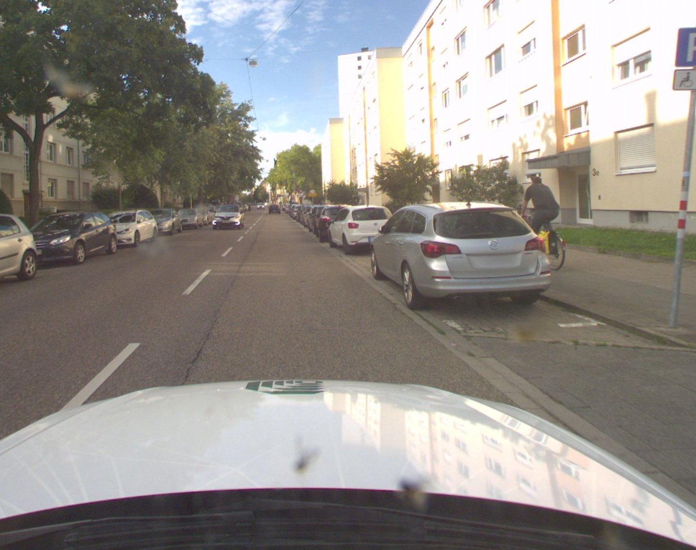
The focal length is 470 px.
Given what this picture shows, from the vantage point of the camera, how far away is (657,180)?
14.8 metres

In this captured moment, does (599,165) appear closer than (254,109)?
Yes

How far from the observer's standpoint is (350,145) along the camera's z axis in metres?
73.0

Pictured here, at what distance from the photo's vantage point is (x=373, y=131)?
4862cm

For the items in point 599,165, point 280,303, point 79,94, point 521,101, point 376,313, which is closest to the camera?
point 376,313

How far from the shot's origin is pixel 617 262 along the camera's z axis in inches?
421

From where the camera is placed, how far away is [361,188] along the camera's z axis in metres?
62.9

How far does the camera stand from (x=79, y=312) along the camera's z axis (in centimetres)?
637

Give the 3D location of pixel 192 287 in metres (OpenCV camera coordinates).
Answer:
(-2.95, 0.24, 8.61)

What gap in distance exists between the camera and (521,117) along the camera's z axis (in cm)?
2228

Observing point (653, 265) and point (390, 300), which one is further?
point (653, 265)

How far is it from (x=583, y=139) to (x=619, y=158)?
8.17 ft

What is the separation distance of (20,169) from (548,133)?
3343cm

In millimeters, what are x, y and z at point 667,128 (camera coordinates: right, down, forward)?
(8700, -4095, 14177)

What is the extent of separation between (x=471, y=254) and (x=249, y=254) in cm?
930

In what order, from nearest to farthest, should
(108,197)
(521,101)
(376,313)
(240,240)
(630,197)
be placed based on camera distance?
(376,313)
(630,197)
(240,240)
(521,101)
(108,197)

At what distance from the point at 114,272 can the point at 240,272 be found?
2846 millimetres

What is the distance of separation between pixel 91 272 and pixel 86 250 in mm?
2907

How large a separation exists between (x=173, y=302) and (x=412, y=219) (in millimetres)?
3860

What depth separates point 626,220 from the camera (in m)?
16.4

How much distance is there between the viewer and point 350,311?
6914mm

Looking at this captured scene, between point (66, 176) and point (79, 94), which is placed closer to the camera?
point (79, 94)

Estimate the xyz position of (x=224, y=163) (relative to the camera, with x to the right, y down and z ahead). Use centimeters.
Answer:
(-1747, -1518, 6265)
